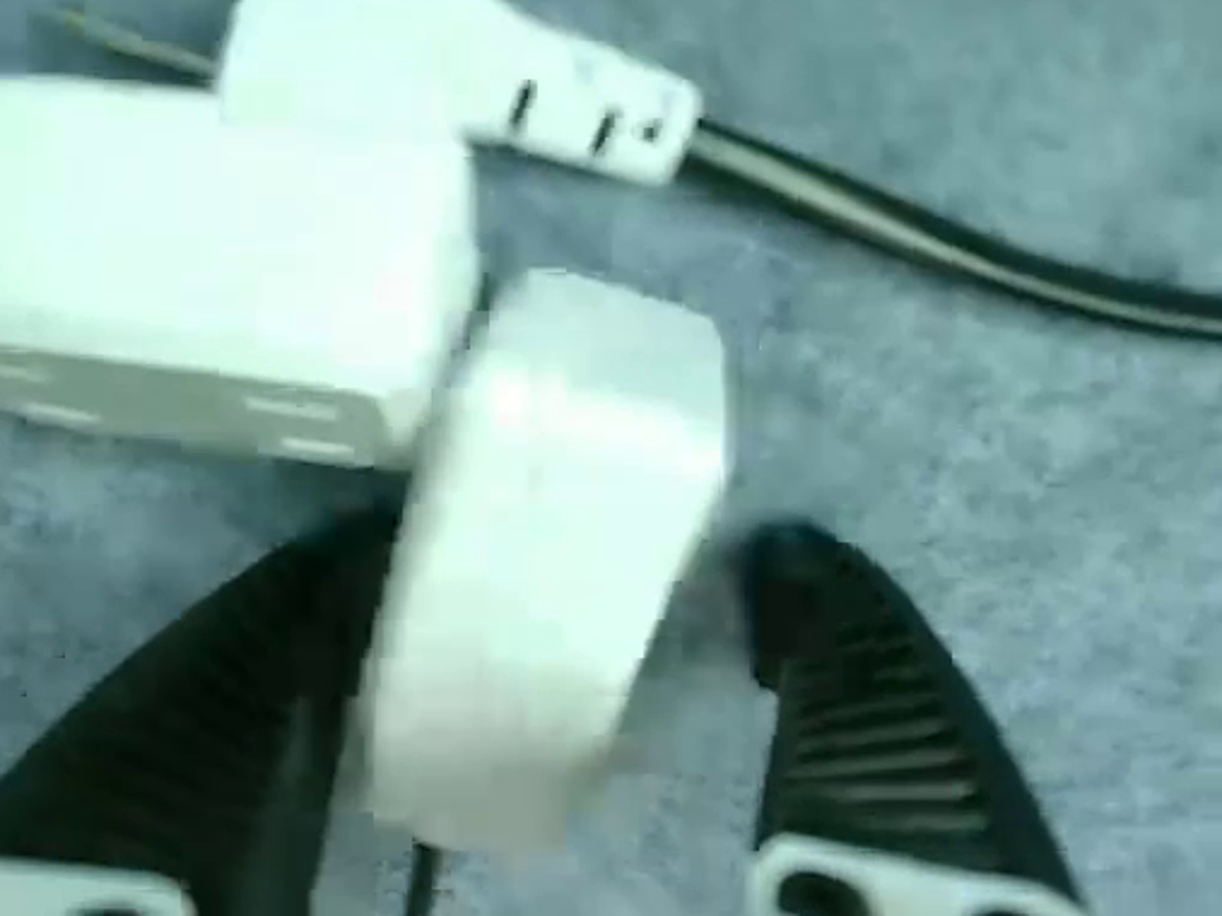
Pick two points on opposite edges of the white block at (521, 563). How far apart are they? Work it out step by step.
Physical size ≈ 2.7 cm
Opposite edges: (402, 524), (665, 611)
Apparent size = √((665 - 402)² + (611 - 524)²) = 277 px
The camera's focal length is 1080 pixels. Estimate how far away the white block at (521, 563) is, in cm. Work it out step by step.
Distance from the camera = focal length × physical size / apparent size = 1080 × 2.7 / 277 = 10.5 cm
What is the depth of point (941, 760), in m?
0.087
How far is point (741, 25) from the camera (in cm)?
10.8
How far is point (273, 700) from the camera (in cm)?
9.5
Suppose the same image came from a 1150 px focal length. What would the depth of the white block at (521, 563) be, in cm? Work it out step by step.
Distance from the camera = focal length × physical size / apparent size = 1150 × 2.7 / 277 = 11.2 cm
